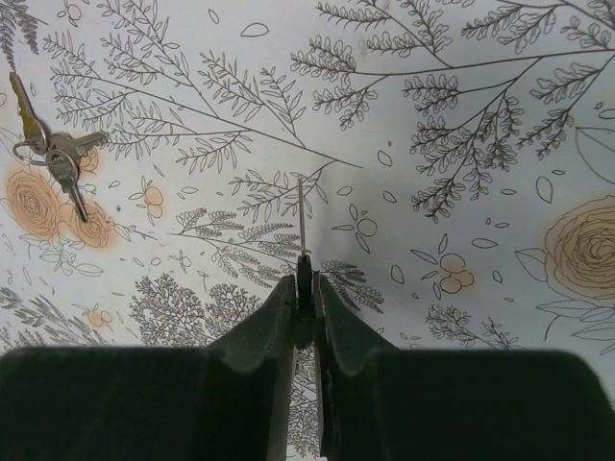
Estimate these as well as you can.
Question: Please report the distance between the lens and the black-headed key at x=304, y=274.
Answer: 15.9 centimeters or so.

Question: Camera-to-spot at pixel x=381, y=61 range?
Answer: Roughly 13.2 centimeters from the viewpoint.

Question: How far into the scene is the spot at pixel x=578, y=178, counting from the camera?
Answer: Approximately 12.5 centimeters.

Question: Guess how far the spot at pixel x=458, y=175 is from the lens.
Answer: 13.7 centimeters, roughly.

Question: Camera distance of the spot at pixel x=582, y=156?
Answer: Its depth is about 12.3 centimeters.

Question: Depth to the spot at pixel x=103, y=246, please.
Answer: The depth is 21.1 centimeters.

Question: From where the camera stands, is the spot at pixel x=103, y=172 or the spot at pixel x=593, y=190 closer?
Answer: It looks like the spot at pixel x=593, y=190 is nearer.

